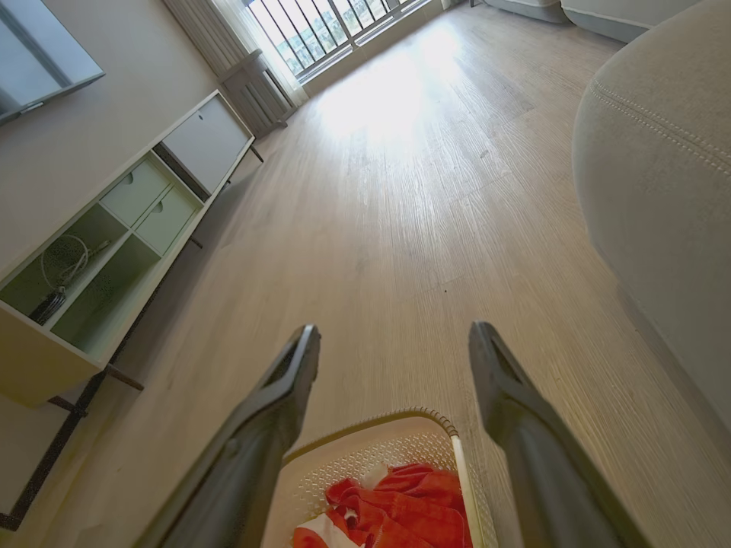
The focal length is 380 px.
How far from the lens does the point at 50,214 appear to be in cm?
159.2

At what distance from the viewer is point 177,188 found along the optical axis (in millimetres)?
1765

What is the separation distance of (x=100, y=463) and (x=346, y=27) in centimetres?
356.7

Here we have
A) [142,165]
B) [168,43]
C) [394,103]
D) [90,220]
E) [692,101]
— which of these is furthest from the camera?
[168,43]

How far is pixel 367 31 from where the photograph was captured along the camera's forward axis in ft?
10.99

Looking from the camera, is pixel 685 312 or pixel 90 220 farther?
pixel 90 220

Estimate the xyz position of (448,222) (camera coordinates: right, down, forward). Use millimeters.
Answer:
(216, -133, 966)

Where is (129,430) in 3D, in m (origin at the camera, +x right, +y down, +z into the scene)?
(-0.708, 0.472, 1.166)

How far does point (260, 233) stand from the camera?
172.3cm

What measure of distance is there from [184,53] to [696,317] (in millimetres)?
3780

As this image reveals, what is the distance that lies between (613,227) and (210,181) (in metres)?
1.98

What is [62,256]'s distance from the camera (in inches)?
55.28

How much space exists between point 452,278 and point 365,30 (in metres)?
3.35

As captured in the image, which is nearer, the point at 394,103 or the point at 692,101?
the point at 692,101

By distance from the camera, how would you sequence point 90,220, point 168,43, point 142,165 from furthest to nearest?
point 168,43
point 142,165
point 90,220

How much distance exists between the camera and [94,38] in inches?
89.44

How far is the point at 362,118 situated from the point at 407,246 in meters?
1.39

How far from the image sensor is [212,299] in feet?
4.90

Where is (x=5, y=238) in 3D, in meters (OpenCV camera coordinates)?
(-1.318, -0.130, 1.421)

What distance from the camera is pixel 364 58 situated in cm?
334.2

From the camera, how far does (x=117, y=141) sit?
2084mm

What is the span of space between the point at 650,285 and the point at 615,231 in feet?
0.21

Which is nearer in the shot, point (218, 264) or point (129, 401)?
point (129, 401)
